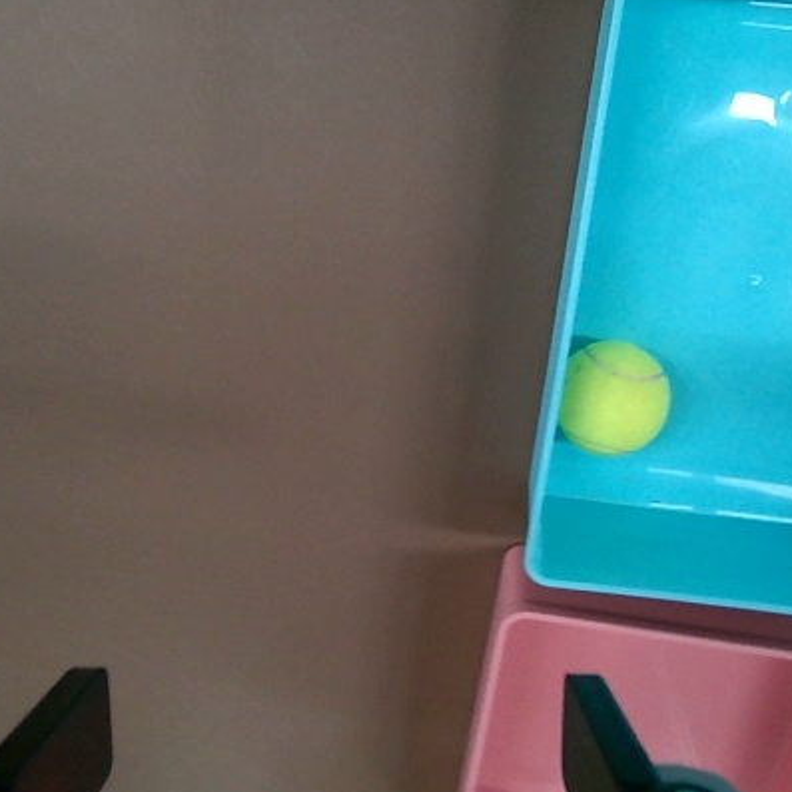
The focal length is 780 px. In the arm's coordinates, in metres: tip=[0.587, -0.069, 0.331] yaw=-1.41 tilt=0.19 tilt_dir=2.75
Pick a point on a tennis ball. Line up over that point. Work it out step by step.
Tennis ball: at (615, 399)
Going straight down, the gripper lands at: (422, 366)
Gap right in the image ~ 0.110 m
Gap up in the image ~ -0.011 m
Image right, in the arm's axes = (cos(yaw), sin(yaw)) = (cos(-1.41), sin(-1.41)) = (0.160, -0.987)
Image up, in the arm's axes = (-sin(yaw), cos(yaw)) = (0.987, 0.160)
Move = gap right * image right + gap up * image up = 0.110 * (0.160, -0.987) + (-0.011) * (0.987, 0.160) = (0.007, -0.110) m
New position = tip + move = (0.587, -0.069) + (0.007, -0.110) = (0.594, -0.179) m
Distance to move = sqrt(0.007**2 + (-0.110)**2) = 0.110 m
Already lined up (within 0.02 m)? 0.110 >= 0.02, so no
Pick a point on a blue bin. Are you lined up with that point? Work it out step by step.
Blue bin: at (747, 587)
Going straight down, the gripper lands at: (422, 366)
Gap right in the image ~ 0.184 m
Gap up in the image ~ -0.111 m
Image right, in the arm's axes = (cos(yaw), sin(yaw)) = (cos(-1.41), sin(-1.41)) = (0.160, -0.987)
Image up, in the arm's axes = (-sin(yaw), cos(yaw)) = (0.987, 0.160)
Move = gap right * image right + gap up * image up = 0.184 * (0.160, -0.987) + (-0.111) * (0.987, 0.160) = (-0.080, -0.199) m
New position = tip + move = (0.587, -0.069) + (-0.080, -0.199) = (0.507, -0.268) m
Distance to move = sqrt((-0.080)**2 + (-0.199)**2) = 0.214 m
Lined up (within 0.02 m)? 0.214 >= 0.02, so no
